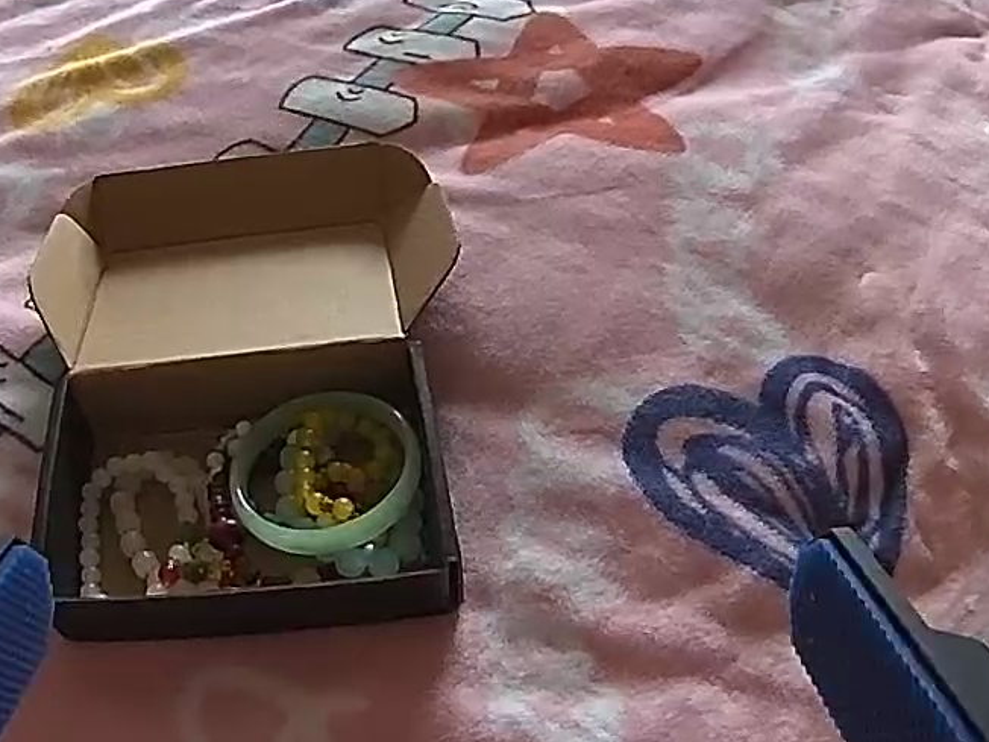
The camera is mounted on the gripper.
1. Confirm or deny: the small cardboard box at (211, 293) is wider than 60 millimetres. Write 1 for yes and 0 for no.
1
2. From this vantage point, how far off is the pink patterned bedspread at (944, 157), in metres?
About 0.450 metres.
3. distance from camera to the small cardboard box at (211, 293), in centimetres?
About 41.2 centimetres.
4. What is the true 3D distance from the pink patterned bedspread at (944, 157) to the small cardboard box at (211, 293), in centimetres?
About 39.0 centimetres.
